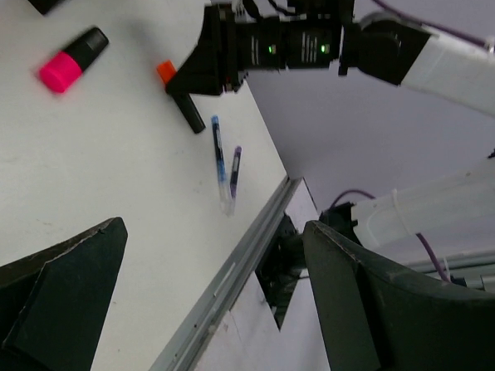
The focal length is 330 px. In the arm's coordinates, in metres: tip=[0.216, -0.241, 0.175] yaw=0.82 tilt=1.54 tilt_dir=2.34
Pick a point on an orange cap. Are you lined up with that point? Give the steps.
Orange cap: pixel (165, 70)
Spot straight below the gripper: (28, 289)
Gap right in the picture ~ 0.061 m
Gap up in the picture ~ 0.301 m
Picture right, in the arm's axes = (cos(yaw), sin(yaw)) = (cos(0.82), sin(0.82)) = (0.682, 0.731)
Picture up, in the arm's axes = (-sin(yaw), cos(yaw)) = (-0.731, 0.682)
Move = gap right * picture right + gap up * picture up = 0.061 * (0.682, 0.731) + 0.301 * (-0.731, 0.682) = (-0.178, 0.250) m
New position = tip + move = (0.216, -0.241) + (-0.178, 0.250) = (0.038, 0.009) m
Distance to move = sqrt((-0.178)**2 + 0.250**2) = 0.307 m
Lined up (within 0.02 m)? 0.307 >= 0.02, so no
